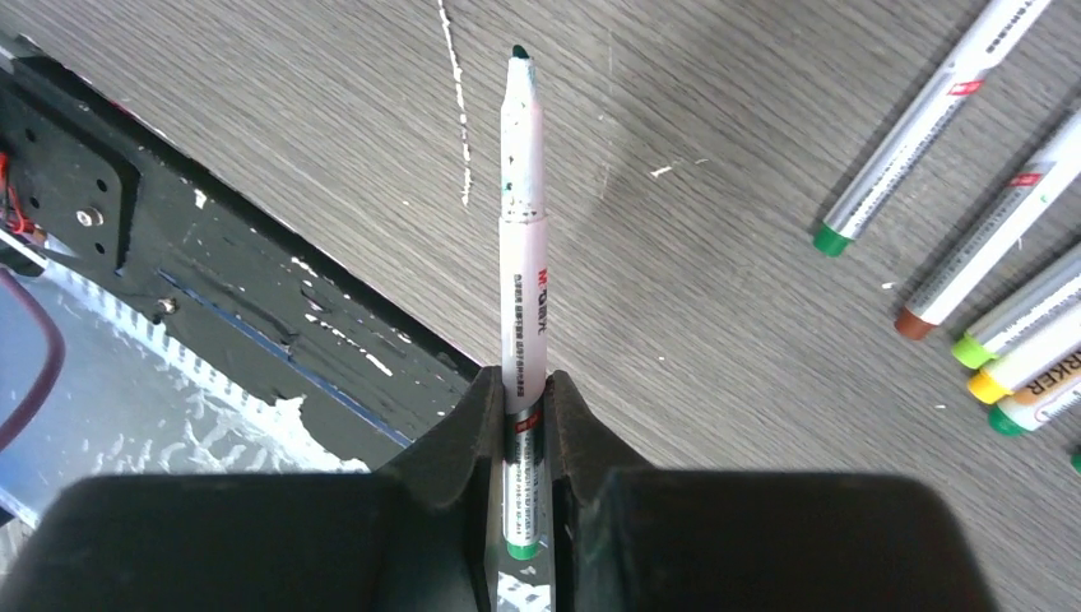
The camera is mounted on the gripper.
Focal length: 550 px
the white pen seen at (x=523, y=217) grasp width (cm) = 1.0
real length of the white pen seen at (x=523, y=217) (cm) = 12.4
range the green cap seen at (x=831, y=242) to the white pen seen at (x=523, y=217) (cm) = 10.0
farther target (the white pen seen at (x=523, y=217), the green cap seen at (x=831, y=242)) = green cap
